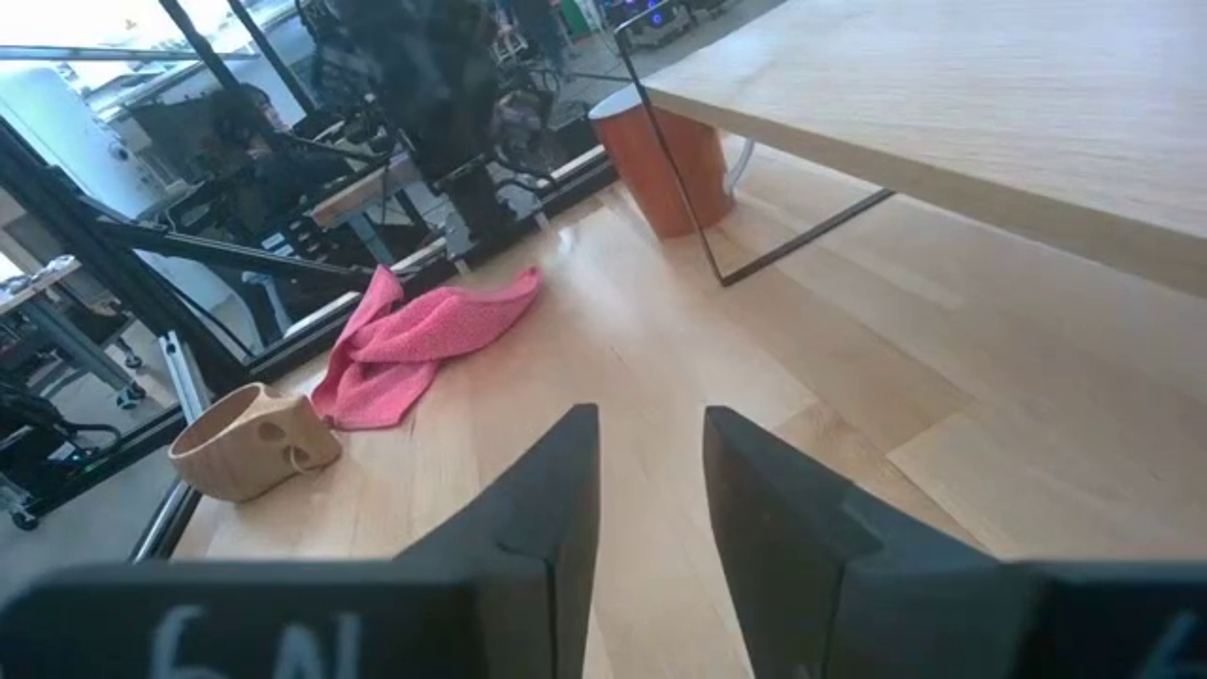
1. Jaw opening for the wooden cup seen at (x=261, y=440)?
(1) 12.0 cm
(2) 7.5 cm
1
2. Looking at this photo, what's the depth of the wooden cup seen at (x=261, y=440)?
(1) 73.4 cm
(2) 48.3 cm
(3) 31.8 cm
2
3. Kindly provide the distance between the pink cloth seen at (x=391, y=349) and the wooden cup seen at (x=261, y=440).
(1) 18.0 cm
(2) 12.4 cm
2
